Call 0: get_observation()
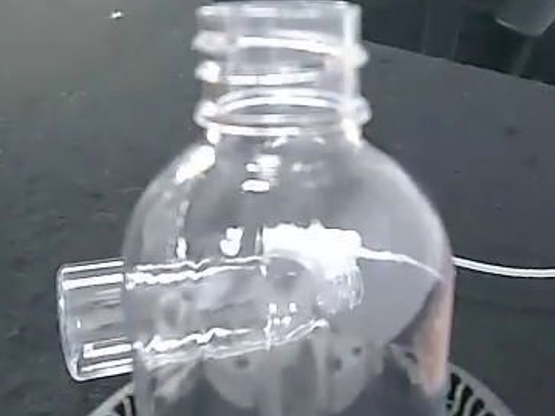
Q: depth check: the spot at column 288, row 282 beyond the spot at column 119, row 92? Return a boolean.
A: false
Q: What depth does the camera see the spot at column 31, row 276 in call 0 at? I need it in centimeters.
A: 28.5 cm
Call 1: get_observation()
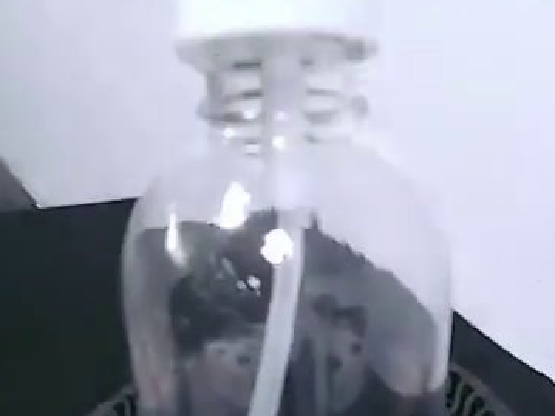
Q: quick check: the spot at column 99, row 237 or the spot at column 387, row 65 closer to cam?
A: the spot at column 99, row 237
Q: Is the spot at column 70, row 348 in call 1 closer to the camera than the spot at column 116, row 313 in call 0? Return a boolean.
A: false
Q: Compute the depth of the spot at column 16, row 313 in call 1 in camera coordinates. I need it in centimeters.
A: 37.8 cm
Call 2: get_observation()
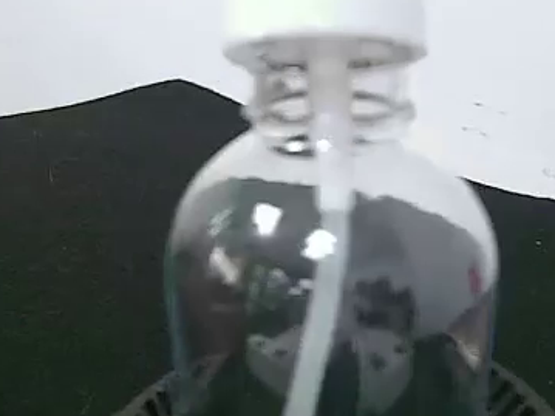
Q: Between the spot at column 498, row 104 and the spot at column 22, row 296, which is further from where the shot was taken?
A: the spot at column 498, row 104
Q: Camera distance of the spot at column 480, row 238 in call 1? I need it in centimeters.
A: 49.0 cm
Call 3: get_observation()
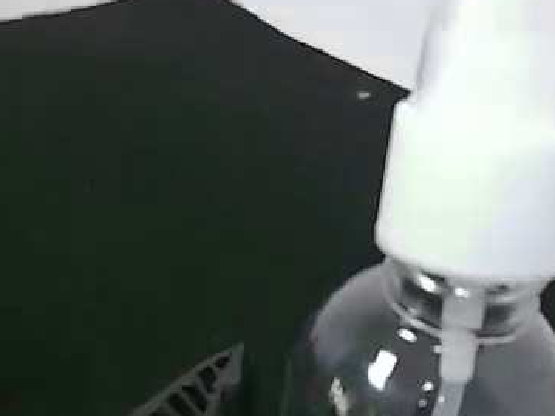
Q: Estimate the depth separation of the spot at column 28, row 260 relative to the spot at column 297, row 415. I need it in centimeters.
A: 14.4 cm
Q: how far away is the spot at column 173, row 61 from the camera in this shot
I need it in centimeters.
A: 37.6 cm
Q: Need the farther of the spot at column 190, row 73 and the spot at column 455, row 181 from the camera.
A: the spot at column 190, row 73
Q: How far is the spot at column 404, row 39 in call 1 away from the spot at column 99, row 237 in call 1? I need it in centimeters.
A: 26.2 cm
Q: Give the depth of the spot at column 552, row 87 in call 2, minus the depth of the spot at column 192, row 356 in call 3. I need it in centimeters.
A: 12.7 cm
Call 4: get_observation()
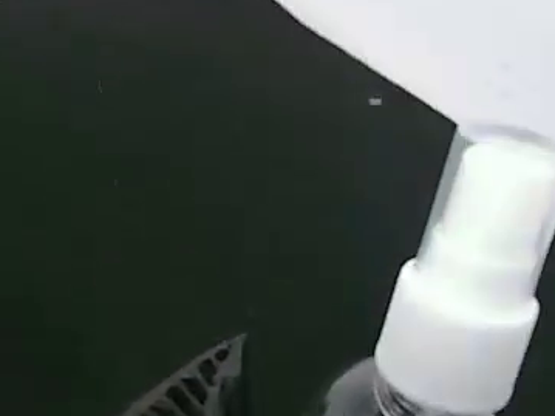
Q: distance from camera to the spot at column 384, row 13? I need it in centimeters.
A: 43.8 cm
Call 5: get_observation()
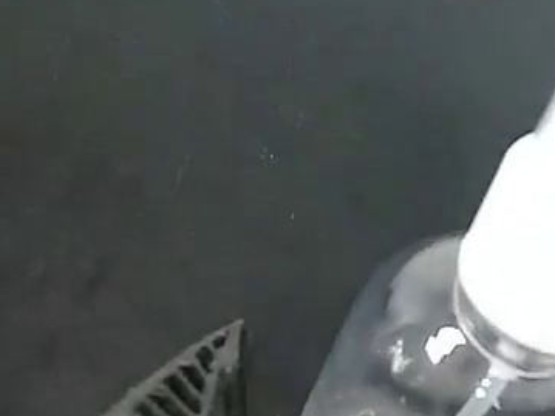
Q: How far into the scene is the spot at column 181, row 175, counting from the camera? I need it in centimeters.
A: 22.0 cm
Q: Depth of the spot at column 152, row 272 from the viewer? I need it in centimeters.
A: 20.0 cm
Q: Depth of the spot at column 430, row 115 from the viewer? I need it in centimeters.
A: 24.2 cm
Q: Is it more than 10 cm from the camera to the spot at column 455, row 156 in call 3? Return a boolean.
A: false
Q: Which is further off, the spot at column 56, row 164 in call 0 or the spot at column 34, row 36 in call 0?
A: the spot at column 34, row 36 in call 0
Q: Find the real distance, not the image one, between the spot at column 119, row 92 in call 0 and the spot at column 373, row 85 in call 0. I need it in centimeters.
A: 13.5 cm
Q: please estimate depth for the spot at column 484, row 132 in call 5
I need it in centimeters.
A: 24.0 cm
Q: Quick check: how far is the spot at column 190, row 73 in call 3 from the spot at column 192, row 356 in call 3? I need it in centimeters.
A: 19.3 cm
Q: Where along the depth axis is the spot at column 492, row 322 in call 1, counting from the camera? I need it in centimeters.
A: 48.3 cm
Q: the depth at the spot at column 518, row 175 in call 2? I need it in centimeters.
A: 35.5 cm
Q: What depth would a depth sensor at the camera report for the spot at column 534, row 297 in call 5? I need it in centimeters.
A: 7.4 cm
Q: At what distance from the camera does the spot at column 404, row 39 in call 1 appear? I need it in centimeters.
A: 52.4 cm
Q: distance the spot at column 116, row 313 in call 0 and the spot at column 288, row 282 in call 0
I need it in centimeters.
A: 15.3 cm
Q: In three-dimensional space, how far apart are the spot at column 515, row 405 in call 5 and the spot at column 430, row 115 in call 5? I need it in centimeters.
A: 16.3 cm
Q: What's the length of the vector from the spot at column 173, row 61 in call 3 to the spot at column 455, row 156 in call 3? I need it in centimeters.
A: 32.2 cm
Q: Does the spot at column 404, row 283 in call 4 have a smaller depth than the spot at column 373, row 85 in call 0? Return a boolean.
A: true
